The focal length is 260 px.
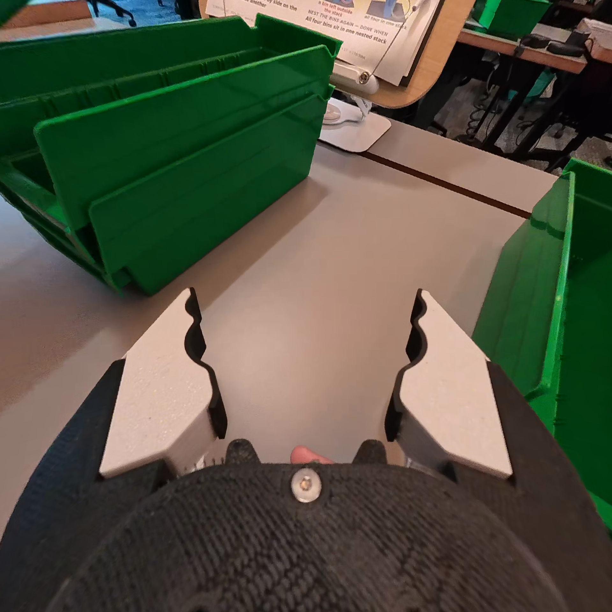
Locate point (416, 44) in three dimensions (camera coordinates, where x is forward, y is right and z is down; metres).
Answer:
(0.283, 0.122, -0.289)

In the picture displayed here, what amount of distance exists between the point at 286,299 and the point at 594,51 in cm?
165.1

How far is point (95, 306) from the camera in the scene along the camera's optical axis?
0.219 meters

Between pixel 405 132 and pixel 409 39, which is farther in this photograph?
pixel 405 132

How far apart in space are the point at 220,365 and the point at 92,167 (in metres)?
0.145

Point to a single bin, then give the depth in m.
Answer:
(546,314), 0.145 m

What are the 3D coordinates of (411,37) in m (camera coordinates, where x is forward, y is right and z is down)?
(0.283, 0.116, -0.295)

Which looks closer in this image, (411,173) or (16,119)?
(16,119)

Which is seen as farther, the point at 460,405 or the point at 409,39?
the point at 409,39

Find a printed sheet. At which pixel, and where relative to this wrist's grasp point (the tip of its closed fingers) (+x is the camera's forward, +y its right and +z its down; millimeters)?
(347, 30), offset (145, 49, -305)

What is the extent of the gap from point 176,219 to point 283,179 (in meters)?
0.157

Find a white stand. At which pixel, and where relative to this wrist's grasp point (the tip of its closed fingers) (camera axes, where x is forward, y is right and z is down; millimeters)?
(351, 129), offset (298, 79, -295)

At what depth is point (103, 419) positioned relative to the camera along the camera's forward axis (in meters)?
0.065

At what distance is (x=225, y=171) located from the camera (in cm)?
21.6

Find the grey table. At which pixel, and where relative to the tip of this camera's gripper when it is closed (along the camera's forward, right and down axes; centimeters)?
[298, 265], offset (12.0, -0.8, -2.9)

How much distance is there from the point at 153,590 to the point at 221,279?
23.1 centimetres

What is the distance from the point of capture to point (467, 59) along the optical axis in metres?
1.165

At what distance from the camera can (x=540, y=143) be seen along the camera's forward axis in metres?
2.291

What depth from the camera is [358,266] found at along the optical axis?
28.2 cm

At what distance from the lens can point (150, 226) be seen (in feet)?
0.596

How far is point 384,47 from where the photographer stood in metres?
0.289
